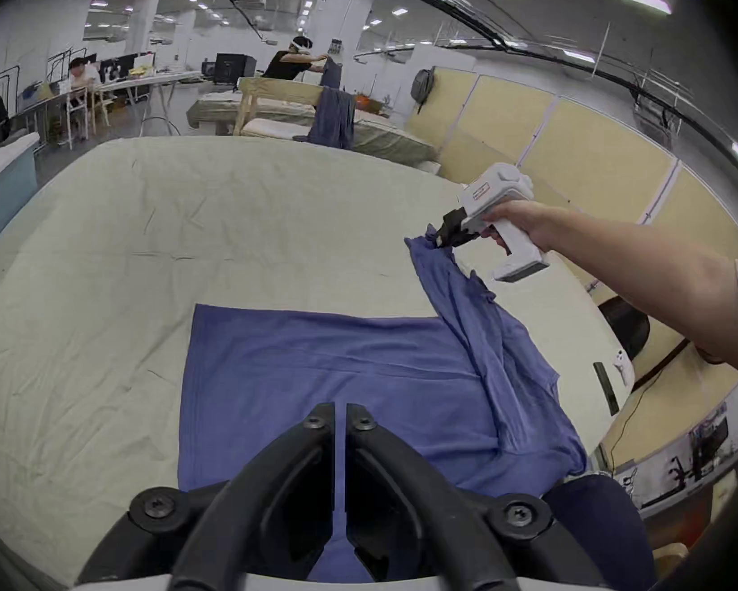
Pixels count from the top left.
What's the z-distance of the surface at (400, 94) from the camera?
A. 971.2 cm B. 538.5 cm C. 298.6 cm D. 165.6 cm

C

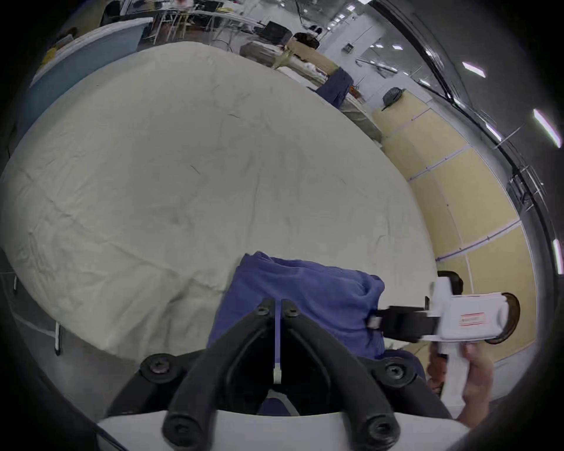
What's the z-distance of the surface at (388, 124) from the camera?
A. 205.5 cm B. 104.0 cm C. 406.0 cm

A

